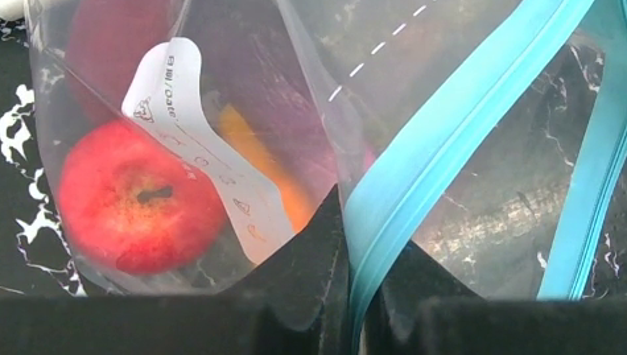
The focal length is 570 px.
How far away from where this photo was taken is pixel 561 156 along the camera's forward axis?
336 mm

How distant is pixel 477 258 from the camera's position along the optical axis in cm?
33.7

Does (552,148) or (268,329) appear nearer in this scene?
(268,329)

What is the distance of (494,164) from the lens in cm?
33.6

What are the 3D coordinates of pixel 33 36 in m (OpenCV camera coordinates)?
(-0.147, -0.075, 0.309)

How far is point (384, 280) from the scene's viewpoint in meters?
0.086

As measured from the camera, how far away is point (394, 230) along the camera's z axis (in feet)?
0.313

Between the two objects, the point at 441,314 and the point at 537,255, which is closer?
the point at 441,314

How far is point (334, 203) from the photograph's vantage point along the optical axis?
12.7 centimetres

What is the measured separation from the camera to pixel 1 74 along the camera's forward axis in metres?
0.319

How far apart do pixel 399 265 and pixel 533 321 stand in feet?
0.195

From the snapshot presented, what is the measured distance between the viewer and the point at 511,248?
33.9 centimetres

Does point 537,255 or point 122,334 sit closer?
point 122,334

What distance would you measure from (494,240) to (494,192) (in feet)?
0.096

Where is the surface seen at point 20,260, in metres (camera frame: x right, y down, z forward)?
(-0.156, 0.044, 0.324)

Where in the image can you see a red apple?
[136, 211]

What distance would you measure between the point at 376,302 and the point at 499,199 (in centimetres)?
28.1
